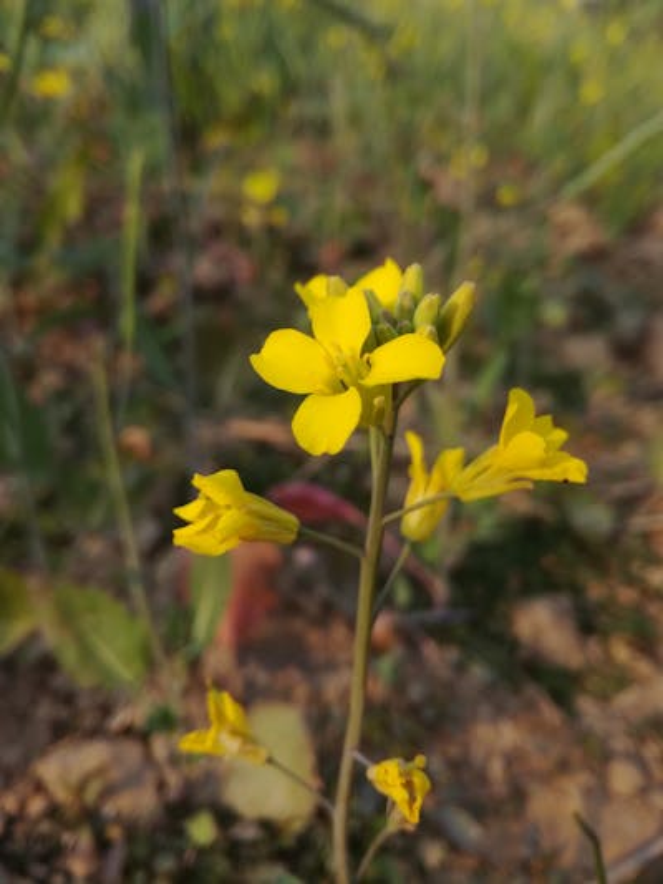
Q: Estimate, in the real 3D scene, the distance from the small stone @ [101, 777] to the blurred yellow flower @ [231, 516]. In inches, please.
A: 3.4 inches
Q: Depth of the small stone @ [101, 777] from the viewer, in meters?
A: 0.198 meters
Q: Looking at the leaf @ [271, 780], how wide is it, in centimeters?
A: 2.1 centimeters
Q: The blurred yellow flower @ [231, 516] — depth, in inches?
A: 5.3 inches
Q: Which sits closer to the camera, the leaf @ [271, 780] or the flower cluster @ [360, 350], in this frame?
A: the flower cluster
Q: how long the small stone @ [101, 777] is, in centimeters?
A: 2.3 centimeters
